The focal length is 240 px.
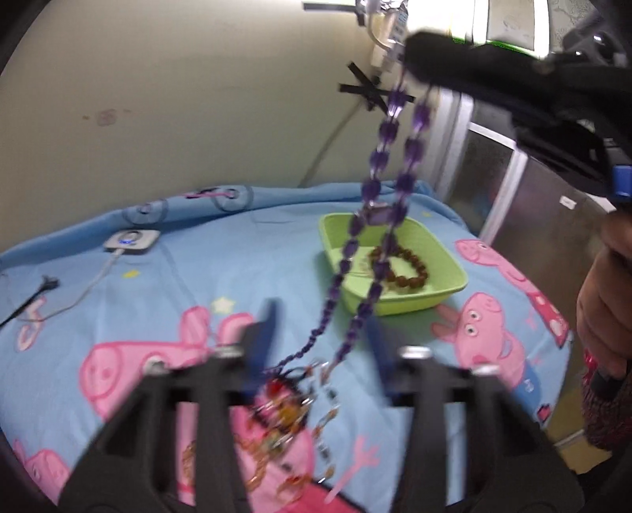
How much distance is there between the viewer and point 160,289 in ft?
0.840

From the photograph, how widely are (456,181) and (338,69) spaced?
471 mm

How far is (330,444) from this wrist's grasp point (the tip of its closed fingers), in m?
0.128

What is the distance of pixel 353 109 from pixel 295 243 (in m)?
0.308

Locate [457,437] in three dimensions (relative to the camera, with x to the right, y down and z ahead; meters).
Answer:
(0.133, 0.180, 0.154)

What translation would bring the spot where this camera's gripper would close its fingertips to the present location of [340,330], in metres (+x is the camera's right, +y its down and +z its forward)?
(0.023, 0.053, 0.124)

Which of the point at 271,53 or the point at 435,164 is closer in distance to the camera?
the point at 271,53

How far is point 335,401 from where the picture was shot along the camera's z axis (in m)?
0.188

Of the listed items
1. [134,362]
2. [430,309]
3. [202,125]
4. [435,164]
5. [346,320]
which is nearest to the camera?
[134,362]

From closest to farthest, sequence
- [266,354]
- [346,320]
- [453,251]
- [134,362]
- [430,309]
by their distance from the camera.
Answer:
[266,354]
[134,362]
[346,320]
[430,309]
[453,251]

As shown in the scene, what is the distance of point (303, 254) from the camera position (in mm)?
354

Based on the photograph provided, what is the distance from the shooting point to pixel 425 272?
327 millimetres

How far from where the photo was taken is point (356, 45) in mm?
347

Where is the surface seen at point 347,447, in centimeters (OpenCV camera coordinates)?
(2.4, 16.3, 15.1)

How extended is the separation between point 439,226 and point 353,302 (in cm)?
35.5

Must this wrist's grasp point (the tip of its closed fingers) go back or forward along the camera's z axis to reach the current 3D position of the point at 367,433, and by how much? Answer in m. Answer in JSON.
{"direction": "forward", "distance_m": 0.033}

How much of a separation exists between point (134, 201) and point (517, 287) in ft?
2.324

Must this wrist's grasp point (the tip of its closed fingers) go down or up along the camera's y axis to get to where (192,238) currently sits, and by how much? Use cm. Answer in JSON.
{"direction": "up", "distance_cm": 5.3}

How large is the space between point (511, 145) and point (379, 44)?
0.413 meters

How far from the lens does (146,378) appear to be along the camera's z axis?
5.6cm

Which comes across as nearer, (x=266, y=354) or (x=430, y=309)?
(x=266, y=354)

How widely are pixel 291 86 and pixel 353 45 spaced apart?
0.162m

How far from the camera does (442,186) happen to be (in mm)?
654

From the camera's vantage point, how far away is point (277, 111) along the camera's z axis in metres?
0.372

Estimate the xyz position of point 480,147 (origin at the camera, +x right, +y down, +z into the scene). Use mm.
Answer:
(441, -282, 518)

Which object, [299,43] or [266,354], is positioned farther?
[299,43]

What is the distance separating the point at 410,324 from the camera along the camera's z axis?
27.0cm
